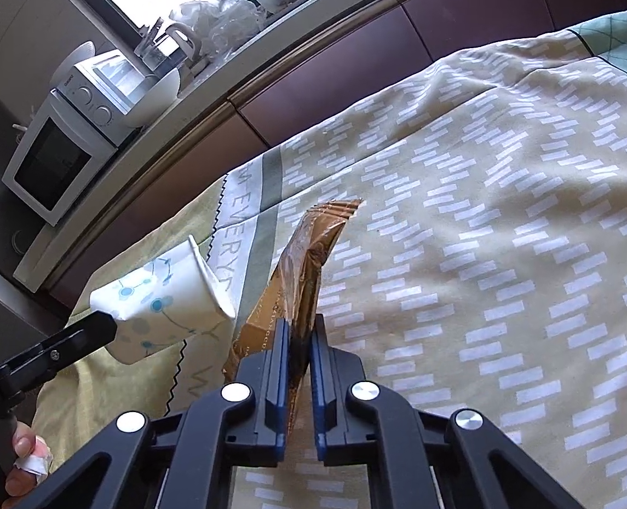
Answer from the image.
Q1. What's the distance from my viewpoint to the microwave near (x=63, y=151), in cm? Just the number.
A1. 66.4

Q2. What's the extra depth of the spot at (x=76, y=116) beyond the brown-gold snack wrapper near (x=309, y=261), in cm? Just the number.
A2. 49.9

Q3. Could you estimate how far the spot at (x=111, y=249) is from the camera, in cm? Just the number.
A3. 65.6

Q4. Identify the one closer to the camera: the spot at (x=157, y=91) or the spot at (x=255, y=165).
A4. spot at (x=255, y=165)

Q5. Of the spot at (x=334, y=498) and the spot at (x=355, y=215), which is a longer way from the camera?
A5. spot at (x=355, y=215)

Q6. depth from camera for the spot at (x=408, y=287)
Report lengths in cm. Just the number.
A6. 14.6

